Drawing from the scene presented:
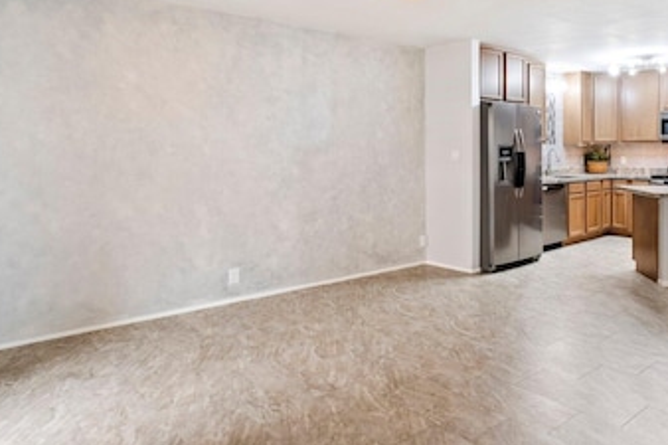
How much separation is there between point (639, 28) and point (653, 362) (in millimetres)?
3176

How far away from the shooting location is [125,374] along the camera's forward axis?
3451mm

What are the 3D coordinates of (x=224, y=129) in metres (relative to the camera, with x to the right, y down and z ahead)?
(-0.91, -0.83, 4.56)

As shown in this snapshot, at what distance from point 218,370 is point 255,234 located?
1.63 m

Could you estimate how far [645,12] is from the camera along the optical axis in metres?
3.86

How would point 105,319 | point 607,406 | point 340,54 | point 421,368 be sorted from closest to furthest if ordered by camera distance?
point 607,406
point 421,368
point 105,319
point 340,54

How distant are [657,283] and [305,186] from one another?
359 cm

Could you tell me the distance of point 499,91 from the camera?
17.8 feet

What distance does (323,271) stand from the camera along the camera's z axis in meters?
5.30

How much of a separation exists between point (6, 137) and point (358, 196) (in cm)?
295

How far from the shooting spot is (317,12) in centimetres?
431

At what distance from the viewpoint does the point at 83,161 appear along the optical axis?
404 centimetres

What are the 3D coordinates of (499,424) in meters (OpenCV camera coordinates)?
(0.82, 0.96, 2.56)

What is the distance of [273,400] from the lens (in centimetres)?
300

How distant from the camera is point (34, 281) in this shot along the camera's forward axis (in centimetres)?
400

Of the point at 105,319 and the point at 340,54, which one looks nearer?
the point at 105,319

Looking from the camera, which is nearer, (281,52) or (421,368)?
(421,368)

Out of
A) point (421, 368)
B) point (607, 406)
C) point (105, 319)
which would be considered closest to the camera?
point (607, 406)

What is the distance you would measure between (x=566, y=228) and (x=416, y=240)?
2.26m

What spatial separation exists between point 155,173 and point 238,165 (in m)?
0.68

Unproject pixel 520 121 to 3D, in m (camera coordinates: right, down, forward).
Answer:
(2.13, -1.14, 5.47)

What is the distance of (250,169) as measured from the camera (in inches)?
187
